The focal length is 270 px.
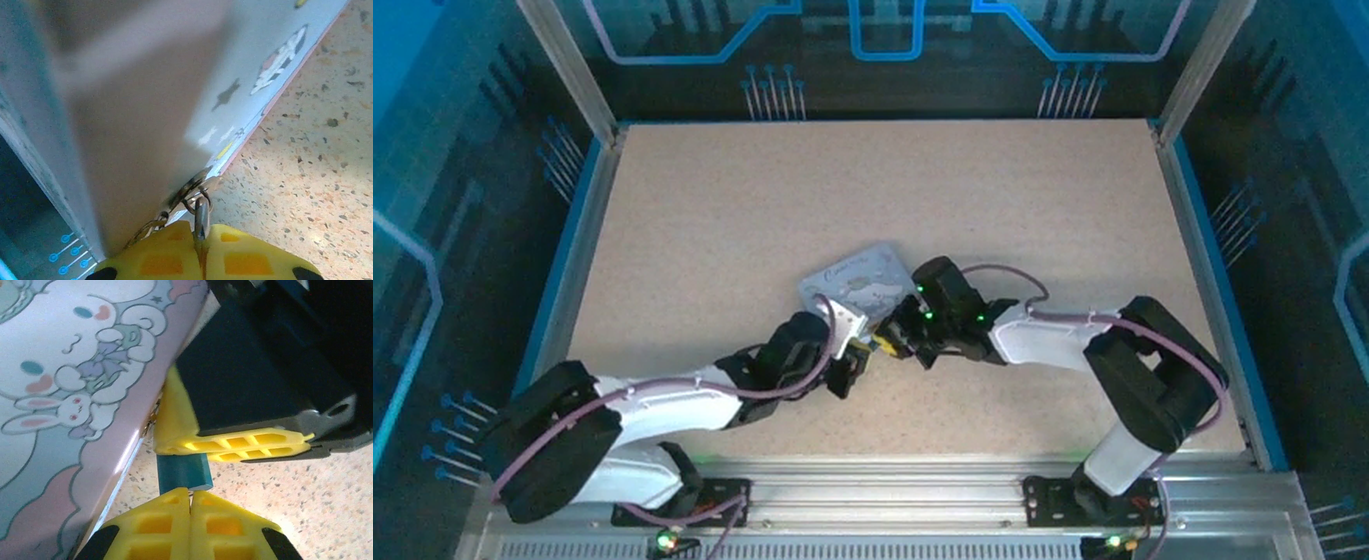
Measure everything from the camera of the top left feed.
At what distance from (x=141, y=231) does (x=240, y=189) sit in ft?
0.244

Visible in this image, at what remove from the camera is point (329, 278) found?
0.421 feet

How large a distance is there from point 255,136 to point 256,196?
39 millimetres

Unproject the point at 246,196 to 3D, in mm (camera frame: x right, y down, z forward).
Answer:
(33, 31, 145)

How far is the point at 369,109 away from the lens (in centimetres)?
7.4

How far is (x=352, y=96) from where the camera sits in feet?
0.249

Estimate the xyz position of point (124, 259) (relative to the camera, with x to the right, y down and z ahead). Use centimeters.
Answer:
(-1.6, 3.0, 6.8)

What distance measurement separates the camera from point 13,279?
0.572 metres

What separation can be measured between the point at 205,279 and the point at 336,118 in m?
0.062

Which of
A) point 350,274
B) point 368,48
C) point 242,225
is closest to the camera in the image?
point 368,48

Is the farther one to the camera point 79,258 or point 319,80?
point 79,258

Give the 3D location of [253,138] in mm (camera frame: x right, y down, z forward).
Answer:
(29, -1, 116)

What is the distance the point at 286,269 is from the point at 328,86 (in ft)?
0.176

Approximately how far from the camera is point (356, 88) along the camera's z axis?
74 mm

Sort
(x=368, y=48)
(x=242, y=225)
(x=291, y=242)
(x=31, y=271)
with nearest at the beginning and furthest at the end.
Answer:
(x=368, y=48) < (x=291, y=242) < (x=242, y=225) < (x=31, y=271)

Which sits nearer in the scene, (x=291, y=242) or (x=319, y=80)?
(x=319, y=80)

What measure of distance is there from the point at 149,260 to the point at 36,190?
0.634 meters

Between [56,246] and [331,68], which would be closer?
[331,68]

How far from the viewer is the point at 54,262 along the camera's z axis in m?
0.610

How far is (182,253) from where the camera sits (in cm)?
7.0

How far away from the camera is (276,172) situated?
11.7cm

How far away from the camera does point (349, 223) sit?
0.101 m

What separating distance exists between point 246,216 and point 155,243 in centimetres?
9.2
